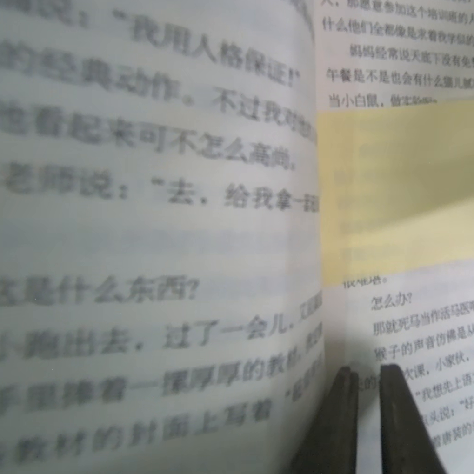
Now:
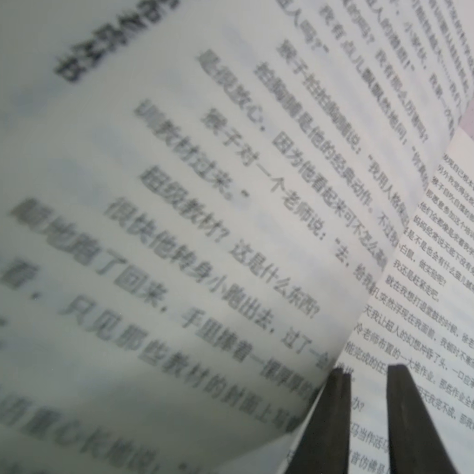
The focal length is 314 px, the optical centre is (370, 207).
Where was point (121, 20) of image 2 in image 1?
out of view
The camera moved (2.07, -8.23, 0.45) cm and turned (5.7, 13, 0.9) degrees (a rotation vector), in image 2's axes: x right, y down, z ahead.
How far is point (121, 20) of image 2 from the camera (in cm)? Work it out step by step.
In image 1: out of view, so can't triangulate
Estimated depth: about 6.0 cm
